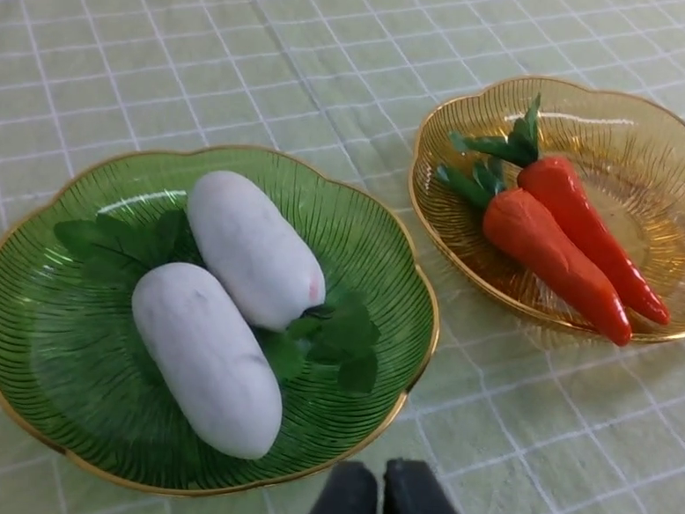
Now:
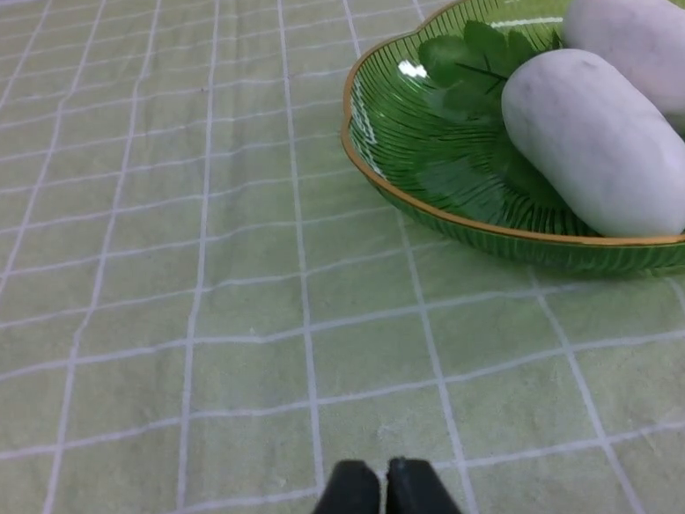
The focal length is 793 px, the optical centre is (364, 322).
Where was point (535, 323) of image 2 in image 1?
out of view
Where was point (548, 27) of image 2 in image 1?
[174, 199]
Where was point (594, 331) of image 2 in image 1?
out of view
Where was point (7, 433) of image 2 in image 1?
out of view
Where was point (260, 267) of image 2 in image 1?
out of view
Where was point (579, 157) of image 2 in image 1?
[191, 396]
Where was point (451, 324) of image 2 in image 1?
out of view
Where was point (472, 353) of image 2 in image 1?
out of view
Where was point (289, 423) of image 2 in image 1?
out of view
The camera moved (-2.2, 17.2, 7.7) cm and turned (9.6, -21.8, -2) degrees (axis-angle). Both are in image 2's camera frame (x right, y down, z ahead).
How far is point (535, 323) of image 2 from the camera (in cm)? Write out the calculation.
Match in image 1: out of view, so can't triangulate
Depth by eye ≈ 31.0 cm
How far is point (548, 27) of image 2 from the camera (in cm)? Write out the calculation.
Match in image 1: (174, 199)
Lens distortion: small
Without the rotation = (174, 199) rotated by (-9.6, 21.8, 2) degrees = (483, 334)
Parallax in y = 334 - 27 = 307 px
Pixels from centre = 334 - 322 = 12 px
Depth = (focal length × move down - pixels from centre × move ahead) / parallax = (793 × 17.2 - 12 × 7.7) / 307 = (13639.6 - 92.4) / 307 = 13547.2 / 307 = 44.1 cm
